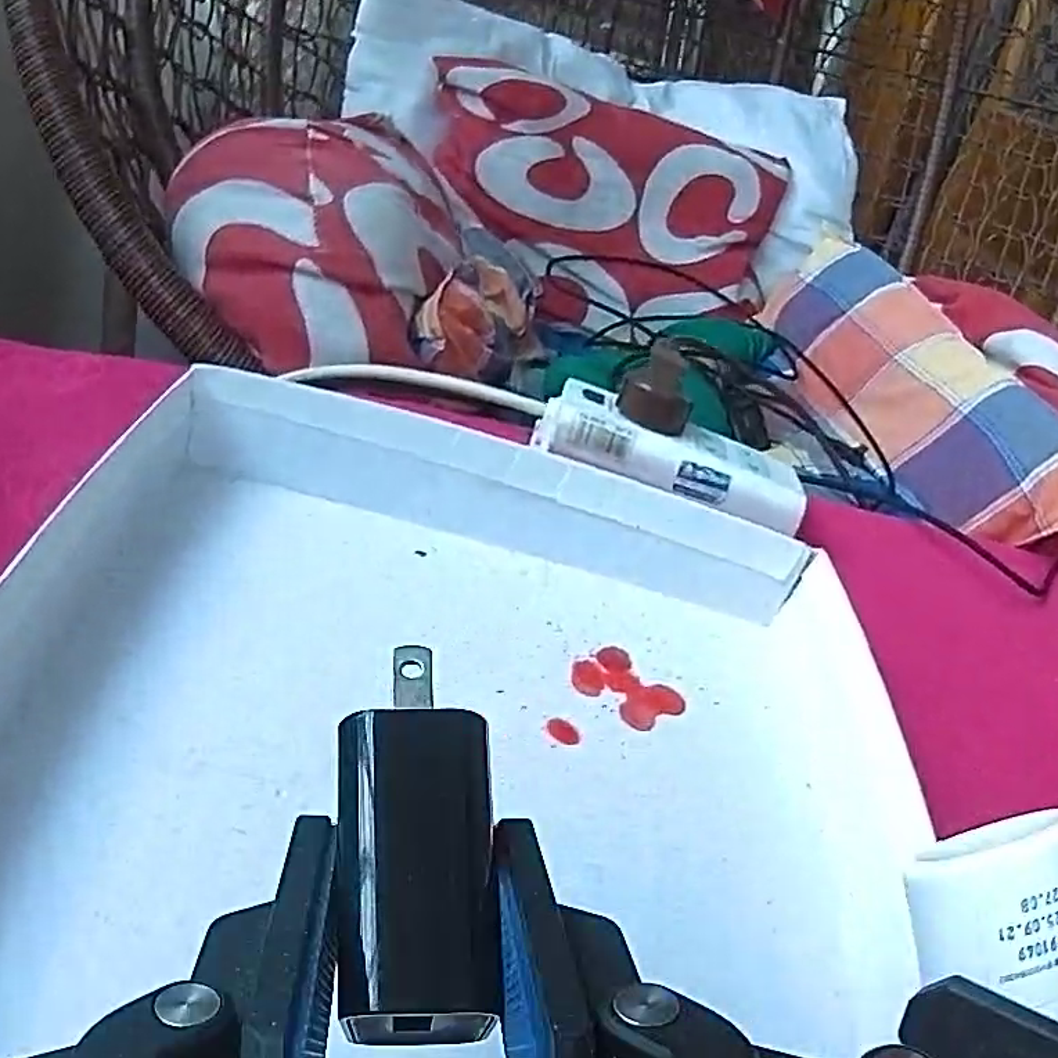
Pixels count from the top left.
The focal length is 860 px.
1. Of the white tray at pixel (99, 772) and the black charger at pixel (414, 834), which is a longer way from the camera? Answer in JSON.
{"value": "white tray"}
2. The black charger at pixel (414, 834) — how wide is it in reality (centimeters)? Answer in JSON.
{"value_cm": 1.9}
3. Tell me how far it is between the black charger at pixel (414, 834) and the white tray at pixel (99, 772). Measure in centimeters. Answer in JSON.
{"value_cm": 12.8}
